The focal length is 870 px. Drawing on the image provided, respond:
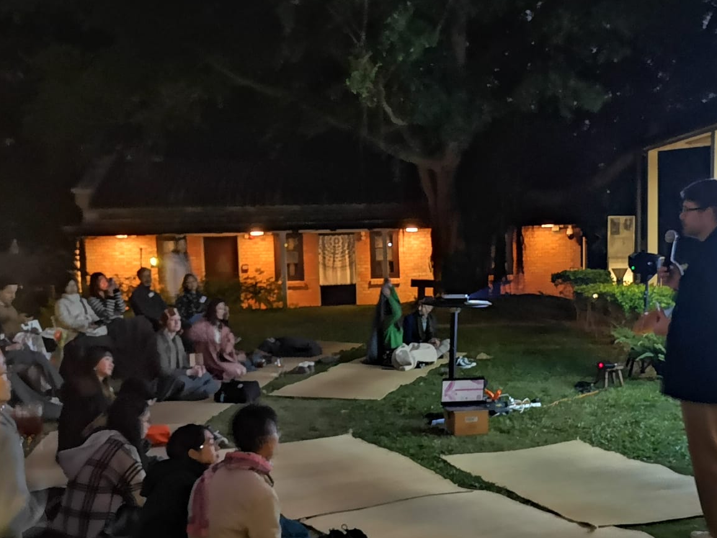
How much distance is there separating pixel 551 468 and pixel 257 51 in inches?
549

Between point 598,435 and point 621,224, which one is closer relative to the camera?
point 598,435

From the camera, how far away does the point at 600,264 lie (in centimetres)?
2094

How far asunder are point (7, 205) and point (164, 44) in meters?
8.84

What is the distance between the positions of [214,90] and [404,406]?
38.8 feet

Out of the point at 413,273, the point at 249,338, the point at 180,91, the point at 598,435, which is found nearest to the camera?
the point at 598,435

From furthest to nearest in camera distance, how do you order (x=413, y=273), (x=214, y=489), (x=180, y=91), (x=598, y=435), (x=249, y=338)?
(x=413, y=273)
(x=180, y=91)
(x=249, y=338)
(x=598, y=435)
(x=214, y=489)

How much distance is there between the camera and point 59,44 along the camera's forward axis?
19.8m

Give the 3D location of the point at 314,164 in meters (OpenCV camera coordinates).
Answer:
(-1.20, -2.86, 24.30)

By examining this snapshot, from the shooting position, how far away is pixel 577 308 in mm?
16120

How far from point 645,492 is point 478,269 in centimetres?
1539

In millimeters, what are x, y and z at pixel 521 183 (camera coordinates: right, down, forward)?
(4040, -2102, 21429)

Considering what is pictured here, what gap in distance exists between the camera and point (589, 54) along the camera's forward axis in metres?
17.5

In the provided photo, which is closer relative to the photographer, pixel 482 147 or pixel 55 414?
pixel 55 414

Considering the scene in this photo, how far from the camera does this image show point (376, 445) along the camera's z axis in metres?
7.54

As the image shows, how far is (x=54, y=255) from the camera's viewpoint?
23.6 m

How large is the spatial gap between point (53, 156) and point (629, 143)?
15505 mm

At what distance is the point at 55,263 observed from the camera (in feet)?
76.4

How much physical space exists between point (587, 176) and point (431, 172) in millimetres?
3885

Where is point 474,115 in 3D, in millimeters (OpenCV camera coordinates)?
(2377, -3115, 17819)

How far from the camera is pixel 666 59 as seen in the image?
769 inches

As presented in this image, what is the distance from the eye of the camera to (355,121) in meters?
18.6

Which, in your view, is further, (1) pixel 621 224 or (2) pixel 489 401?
(1) pixel 621 224
